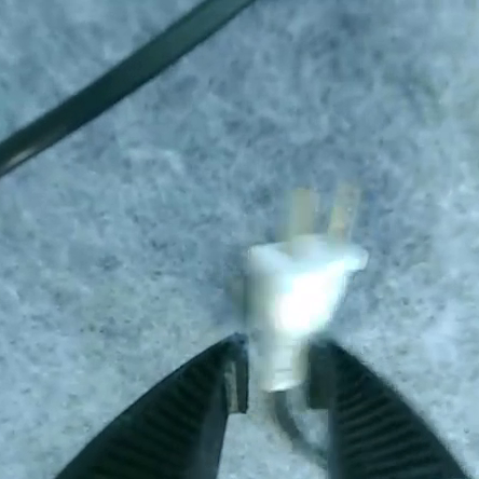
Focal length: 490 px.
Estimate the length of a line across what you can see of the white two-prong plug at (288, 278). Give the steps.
Physical size ≈ 2.6 cm
Edge pixels: (247, 257), (338, 305)
Apparent size = sqrt((338 - 247)^2 + (305 - 257)^2) = 103 px
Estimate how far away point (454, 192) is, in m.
0.113
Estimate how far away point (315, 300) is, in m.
0.112
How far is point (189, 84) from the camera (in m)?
0.104
